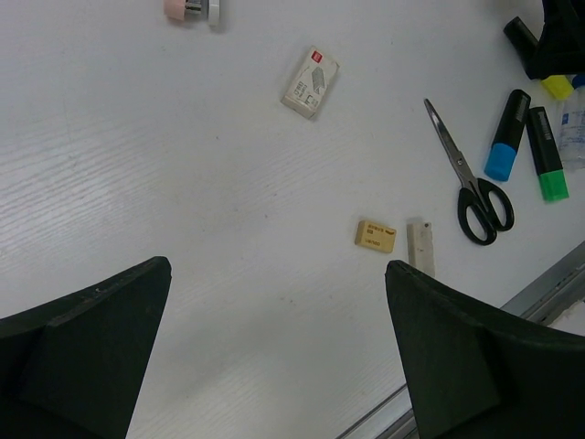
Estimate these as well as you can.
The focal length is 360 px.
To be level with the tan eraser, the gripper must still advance 108 mm.
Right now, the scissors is 287 mm from the gripper tips.
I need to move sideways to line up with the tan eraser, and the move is 81 mm right.
